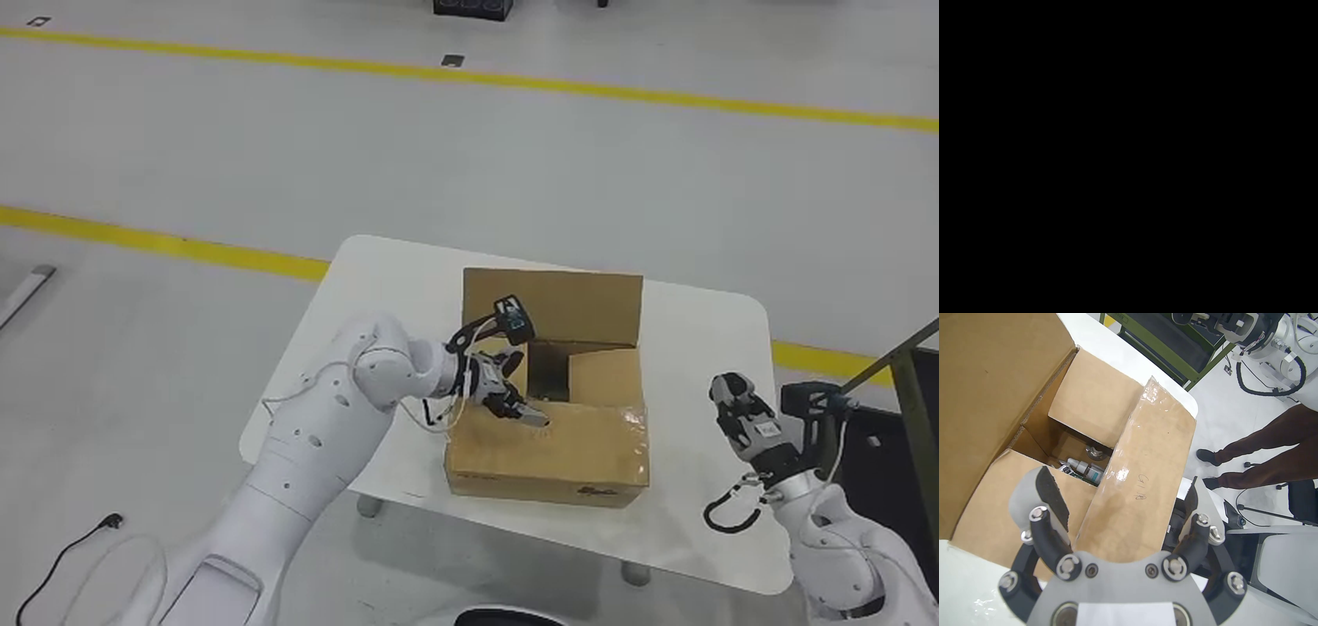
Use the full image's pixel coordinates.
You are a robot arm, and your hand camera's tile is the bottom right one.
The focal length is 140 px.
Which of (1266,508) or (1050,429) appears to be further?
(1266,508)

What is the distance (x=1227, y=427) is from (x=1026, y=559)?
1.871 m

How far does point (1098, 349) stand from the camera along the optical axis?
40.4cm

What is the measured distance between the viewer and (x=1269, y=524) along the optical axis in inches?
54.52

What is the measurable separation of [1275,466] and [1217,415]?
858 mm

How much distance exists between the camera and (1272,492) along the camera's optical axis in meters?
1.513

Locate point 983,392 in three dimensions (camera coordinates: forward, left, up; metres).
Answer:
(0.121, 0.131, 0.075)

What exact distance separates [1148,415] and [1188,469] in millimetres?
1178

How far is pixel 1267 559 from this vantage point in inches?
14.41

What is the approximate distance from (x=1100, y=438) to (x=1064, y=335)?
145 millimetres

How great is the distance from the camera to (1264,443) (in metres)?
0.867

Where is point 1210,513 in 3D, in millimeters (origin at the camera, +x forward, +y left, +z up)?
(88, -56, -26)

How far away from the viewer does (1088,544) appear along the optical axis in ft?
0.552

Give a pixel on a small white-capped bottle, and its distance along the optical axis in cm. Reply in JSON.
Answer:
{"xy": [1085, 468], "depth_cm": 31.4}

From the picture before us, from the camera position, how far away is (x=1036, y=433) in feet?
0.714

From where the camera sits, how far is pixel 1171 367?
1093 mm

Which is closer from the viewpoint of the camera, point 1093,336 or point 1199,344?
point 1093,336

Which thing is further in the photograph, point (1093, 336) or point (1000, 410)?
point (1093, 336)
